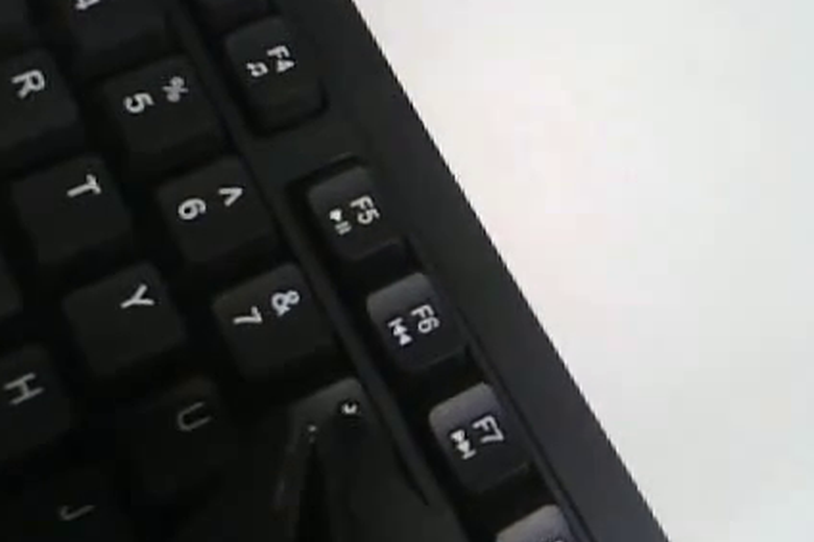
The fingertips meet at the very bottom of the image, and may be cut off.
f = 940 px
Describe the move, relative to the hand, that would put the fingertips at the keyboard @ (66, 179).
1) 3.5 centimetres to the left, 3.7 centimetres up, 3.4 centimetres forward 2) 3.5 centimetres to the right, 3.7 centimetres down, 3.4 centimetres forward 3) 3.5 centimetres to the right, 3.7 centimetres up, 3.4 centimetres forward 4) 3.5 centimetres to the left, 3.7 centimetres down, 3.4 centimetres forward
1) 3.5 centimetres to the left, 3.7 centimetres up, 3.4 centimetres forward
